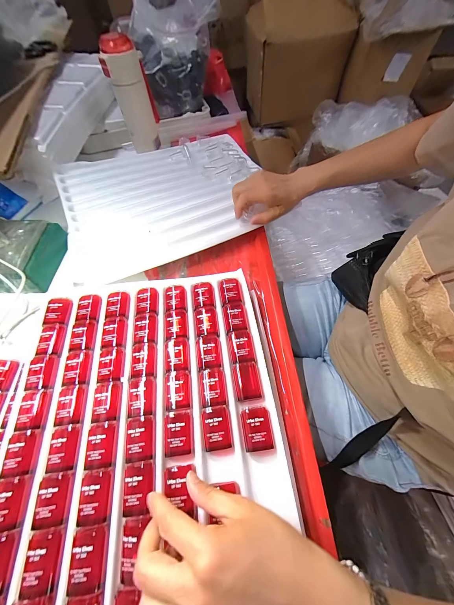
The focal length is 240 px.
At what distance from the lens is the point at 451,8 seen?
0.901 m

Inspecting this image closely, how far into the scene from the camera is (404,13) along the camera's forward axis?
95.7cm

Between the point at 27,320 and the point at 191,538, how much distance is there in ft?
1.272

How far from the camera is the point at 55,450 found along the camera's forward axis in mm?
247

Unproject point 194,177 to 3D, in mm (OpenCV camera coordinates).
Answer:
(-66, -257, 487)

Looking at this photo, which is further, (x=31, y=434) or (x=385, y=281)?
(x=385, y=281)

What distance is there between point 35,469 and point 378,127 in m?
1.230

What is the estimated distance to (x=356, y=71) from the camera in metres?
1.075

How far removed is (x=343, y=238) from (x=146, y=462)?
0.733m

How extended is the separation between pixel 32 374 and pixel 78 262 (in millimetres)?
196

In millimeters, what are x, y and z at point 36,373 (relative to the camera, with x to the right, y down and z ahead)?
(-231, 86, 288)

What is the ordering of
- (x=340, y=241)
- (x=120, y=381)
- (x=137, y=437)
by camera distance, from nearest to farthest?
(x=137, y=437)
(x=120, y=381)
(x=340, y=241)

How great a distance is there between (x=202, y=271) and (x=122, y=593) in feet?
1.226

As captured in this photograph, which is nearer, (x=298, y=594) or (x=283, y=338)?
(x=298, y=594)

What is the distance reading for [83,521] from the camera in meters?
0.219

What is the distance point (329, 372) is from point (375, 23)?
4.786ft

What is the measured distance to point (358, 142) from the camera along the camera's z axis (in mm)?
879

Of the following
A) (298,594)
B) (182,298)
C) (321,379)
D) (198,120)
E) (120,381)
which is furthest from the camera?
(198,120)

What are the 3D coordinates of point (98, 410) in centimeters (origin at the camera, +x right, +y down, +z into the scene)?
(-14.4, 12.1, 26.5)

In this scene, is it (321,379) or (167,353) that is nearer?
(167,353)

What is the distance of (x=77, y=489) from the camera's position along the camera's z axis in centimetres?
23.2

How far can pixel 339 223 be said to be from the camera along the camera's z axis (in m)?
0.682

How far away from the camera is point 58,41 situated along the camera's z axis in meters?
0.565
